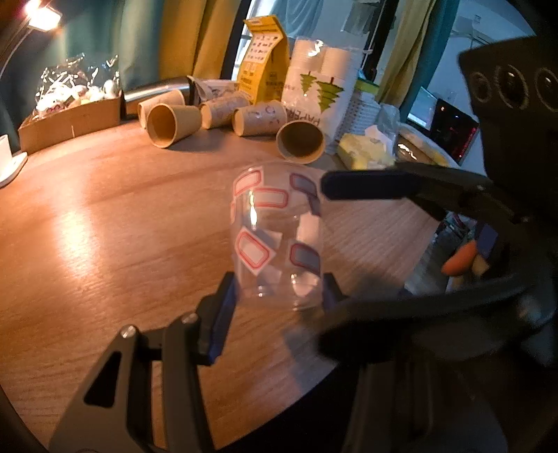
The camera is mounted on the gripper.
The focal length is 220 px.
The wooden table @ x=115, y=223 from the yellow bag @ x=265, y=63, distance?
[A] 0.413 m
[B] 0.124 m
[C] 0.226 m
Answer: [A] 0.413 m
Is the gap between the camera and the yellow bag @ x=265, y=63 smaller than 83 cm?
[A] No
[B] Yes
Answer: [B] Yes
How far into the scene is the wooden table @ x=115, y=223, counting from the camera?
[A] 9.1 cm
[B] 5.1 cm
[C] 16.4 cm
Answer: [C] 16.4 cm
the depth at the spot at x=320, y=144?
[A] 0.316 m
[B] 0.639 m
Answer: [A] 0.316 m
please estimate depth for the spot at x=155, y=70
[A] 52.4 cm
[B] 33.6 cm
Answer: [B] 33.6 cm
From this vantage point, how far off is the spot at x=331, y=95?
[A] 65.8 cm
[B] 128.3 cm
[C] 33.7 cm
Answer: [C] 33.7 cm
